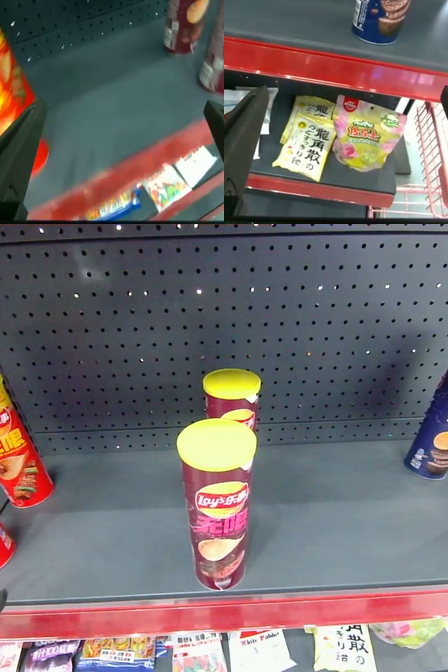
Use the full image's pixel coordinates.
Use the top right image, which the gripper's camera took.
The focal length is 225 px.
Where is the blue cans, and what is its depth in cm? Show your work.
Position in the image: (382, 5)
Opposite edges: (355, 6), (406, 12)
Apparent size = sqrt((406 - 355)^2 + (12 - 6)^2) = 51 px
True size: about 6.2 cm
Depth = focal length * true size / apparent size = 225 * 6.2 / 51 = 27.4 cm
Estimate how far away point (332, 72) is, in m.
0.28
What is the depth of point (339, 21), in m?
0.33
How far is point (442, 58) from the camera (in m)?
0.29
